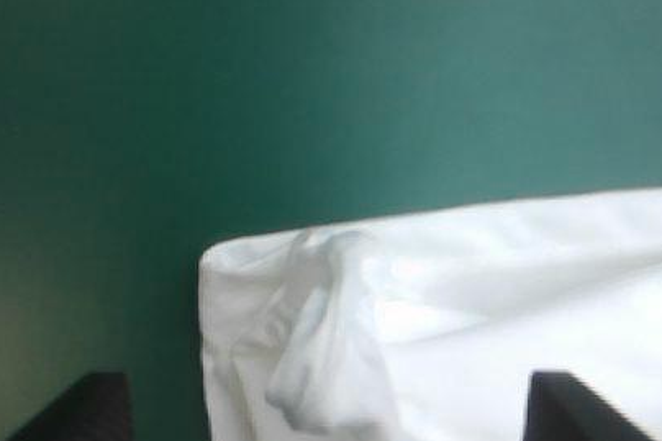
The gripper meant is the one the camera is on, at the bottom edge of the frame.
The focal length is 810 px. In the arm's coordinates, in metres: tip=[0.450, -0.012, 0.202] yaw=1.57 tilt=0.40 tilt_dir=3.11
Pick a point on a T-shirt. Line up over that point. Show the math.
T-shirt: at (466, 405)
Where the gripper would land: (327, 339)
Gap right in the picture ≈ 0.041 m
Gap up in the picture ≈ -0.022 m
Picture right, in the arm's axes = (cos(yaw), sin(yaw)) = (cos(1.57), sin(1.57)) = (0.001, 1.000)
Picture up, in the arm's axes = (-sin(yaw), cos(yaw)) = (-1.000, 0.001)
Move = gap right × picture right + gap up × picture up = 0.041 × (0.001, 1.000) + (-0.022) × (-1.000, 0.001) = (0.022, 0.041) m
Target = tip + move = (0.450, -0.012) + (0.022, 0.041) = (0.472, 0.029) m
Length of the move = √(0.022² + 0.041²) = 0.047 m
Lined up before moving (within 0.02 m)? 0.047 ≥ 0.02, so no
